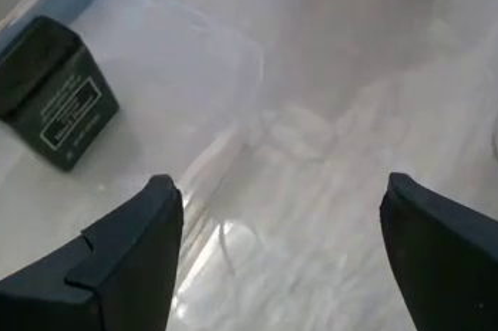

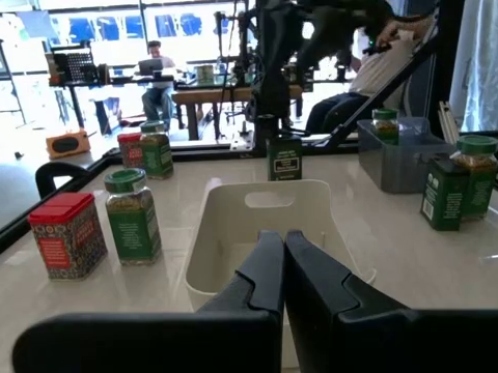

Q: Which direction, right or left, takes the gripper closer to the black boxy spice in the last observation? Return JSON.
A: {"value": "right"}
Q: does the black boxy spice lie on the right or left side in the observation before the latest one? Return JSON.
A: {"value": "left"}
